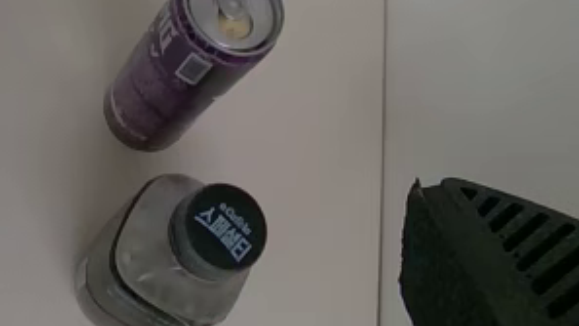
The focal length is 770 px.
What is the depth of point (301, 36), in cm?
57.4
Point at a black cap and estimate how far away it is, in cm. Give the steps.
Pixel: (223, 225)
Endpoints: (193, 195), (256, 258)
Span in pixels = sqrt((256 - 193)^2 + (258 - 195)^2) = 89 px
Physical span ≈ 3.8 cm
Distance = focal length * physical span / span in pixels = 770 * 3.8 / 89 = 32.9 cm
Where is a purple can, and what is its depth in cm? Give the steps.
Pixel: (219, 24)
Endpoints: (150, 28), (232, 85)
Span in pixels = sqrt((232 - 150)^2 + (85 - 28)^2) = 100 px
Physical span ≈ 5.2 cm
Distance = focal length * physical span / span in pixels = 770 * 5.2 / 100 = 40.0 cm
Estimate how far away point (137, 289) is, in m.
0.350
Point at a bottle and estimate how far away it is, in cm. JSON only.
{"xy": [166, 268], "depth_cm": 33.9}
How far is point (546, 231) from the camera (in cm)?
9.5
